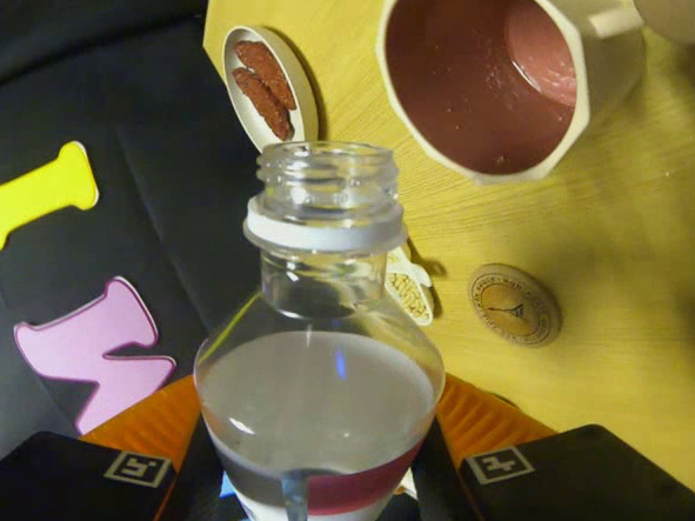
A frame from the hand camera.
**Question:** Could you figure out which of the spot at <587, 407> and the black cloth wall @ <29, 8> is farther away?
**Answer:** The black cloth wall @ <29, 8>.

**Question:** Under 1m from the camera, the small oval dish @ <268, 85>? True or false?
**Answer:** True.

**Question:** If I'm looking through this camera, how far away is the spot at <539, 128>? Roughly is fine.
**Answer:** 15cm.

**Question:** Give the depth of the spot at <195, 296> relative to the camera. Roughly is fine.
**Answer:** 64cm.

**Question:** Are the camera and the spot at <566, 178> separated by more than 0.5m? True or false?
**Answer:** False.

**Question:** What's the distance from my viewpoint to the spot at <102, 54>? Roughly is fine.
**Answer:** 64cm.

